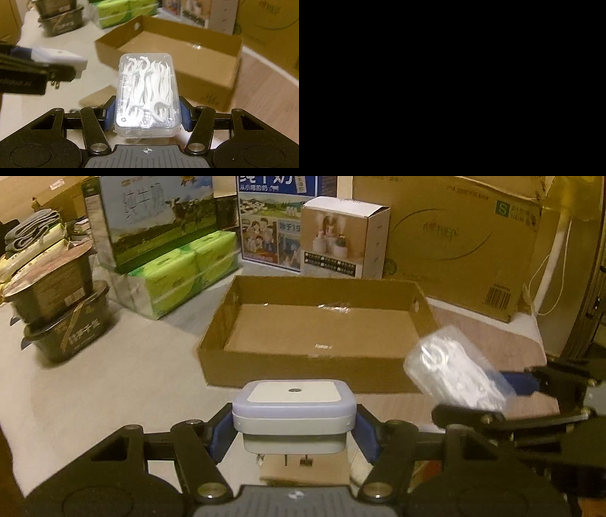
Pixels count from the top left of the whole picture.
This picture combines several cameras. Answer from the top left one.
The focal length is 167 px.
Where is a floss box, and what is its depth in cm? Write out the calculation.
Location: (147, 95)
Edge pixels: (116, 96), (178, 95)
Apparent size = √((178 - 116)² + (96 - 95)²) = 62 px
Actual size ≈ 4.9 cm
Distance from the camera = focal length × actual size / apparent size = 167 × 4.9 / 62 = 13.2 cm
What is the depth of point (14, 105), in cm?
30.2
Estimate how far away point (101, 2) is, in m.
0.588
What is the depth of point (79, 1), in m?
0.671
